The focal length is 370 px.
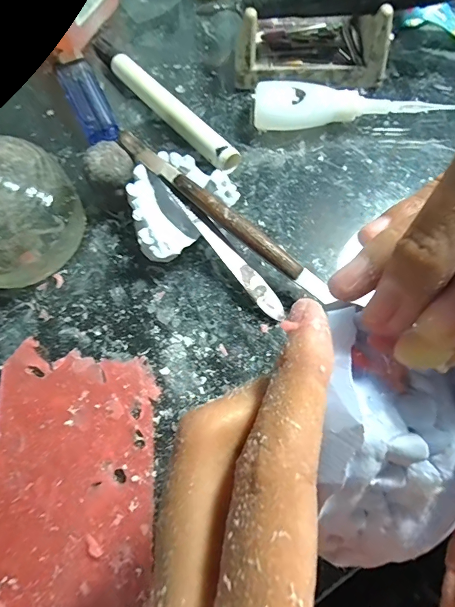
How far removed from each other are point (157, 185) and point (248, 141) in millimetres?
74

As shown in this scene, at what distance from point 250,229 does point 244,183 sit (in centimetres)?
5.1

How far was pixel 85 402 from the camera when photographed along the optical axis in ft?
0.602

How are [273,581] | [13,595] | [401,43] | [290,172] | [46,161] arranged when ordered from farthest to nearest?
[401,43]
[290,172]
[46,161]
[13,595]
[273,581]

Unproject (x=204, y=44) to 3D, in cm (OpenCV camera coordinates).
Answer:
(-1.7, -19.3, 27.9)

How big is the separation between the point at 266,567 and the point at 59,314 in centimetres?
17.7

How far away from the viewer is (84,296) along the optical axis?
20.8 cm

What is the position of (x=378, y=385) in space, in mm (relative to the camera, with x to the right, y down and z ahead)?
(35, 19, 86)

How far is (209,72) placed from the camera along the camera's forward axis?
0.267m

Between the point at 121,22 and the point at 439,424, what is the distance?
34.6 cm

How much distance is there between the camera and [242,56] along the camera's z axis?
0.798 feet

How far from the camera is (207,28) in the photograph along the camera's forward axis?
0.285m

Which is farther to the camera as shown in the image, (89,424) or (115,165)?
(115,165)

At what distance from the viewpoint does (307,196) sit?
0.227 m

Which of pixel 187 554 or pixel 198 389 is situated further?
pixel 198 389

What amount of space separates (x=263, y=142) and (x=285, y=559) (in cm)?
23.2

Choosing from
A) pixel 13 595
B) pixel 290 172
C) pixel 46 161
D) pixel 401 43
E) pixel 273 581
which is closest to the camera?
pixel 273 581

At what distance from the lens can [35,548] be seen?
0.528ft

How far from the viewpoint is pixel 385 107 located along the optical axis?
23.4cm

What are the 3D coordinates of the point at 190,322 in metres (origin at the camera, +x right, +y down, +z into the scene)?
(-0.020, 0.010, 0.200)

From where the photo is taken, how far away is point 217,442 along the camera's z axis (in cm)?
8.2

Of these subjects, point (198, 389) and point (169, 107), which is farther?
point (169, 107)

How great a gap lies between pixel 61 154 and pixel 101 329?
12.7 centimetres
